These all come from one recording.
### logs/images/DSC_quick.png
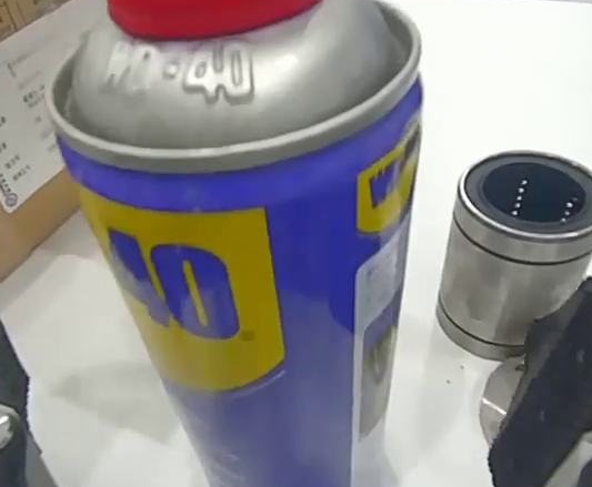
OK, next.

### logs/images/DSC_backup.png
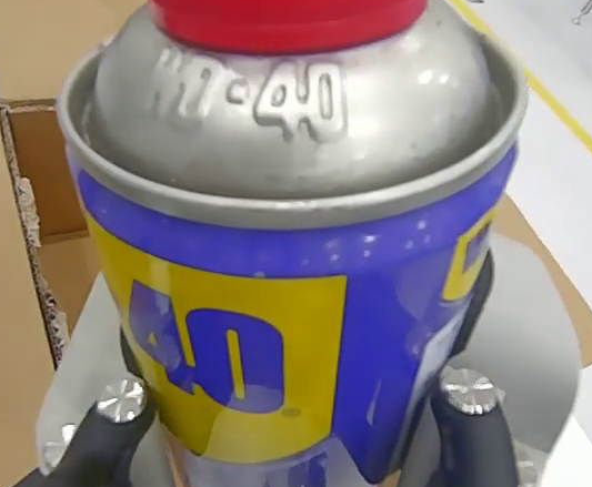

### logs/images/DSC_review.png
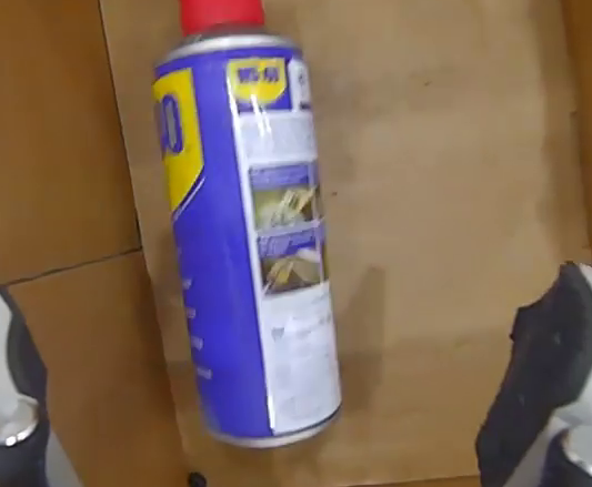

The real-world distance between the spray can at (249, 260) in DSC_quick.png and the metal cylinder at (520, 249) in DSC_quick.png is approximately 12.9cm.
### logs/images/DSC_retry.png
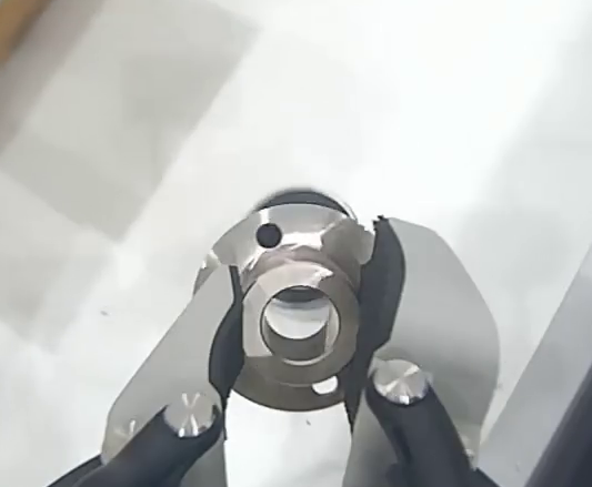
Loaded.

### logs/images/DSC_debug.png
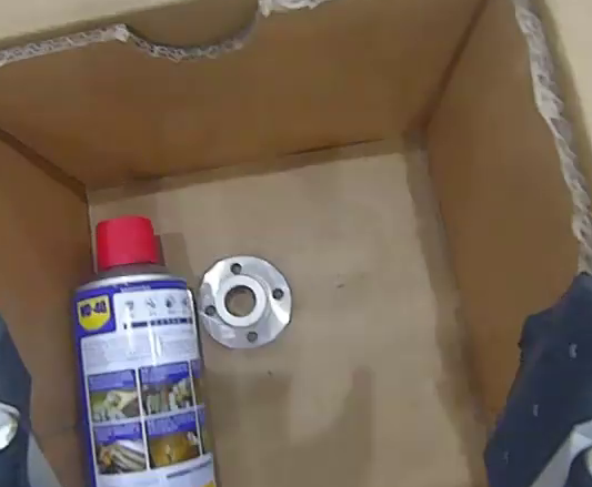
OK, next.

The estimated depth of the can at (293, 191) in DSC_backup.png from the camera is 6.0cm.
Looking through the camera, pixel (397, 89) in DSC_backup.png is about 6.4cm away.
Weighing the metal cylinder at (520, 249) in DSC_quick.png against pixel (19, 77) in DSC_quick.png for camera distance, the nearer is the metal cylinder at (520, 249) in DSC_quick.png.
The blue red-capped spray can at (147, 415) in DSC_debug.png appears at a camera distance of 24.9cm.
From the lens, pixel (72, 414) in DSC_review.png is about 17.1cm away.
